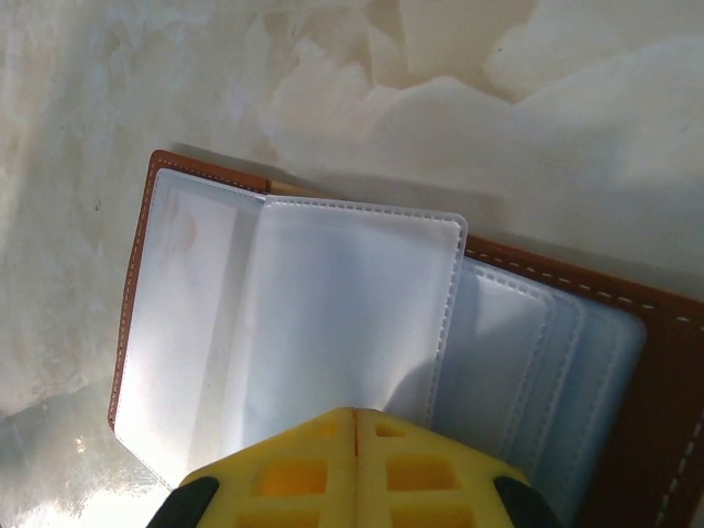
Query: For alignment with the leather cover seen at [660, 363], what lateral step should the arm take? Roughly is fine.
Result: 0.05 m right
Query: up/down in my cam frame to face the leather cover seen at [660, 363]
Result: up
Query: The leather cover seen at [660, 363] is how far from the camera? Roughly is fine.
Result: ~0.07 m
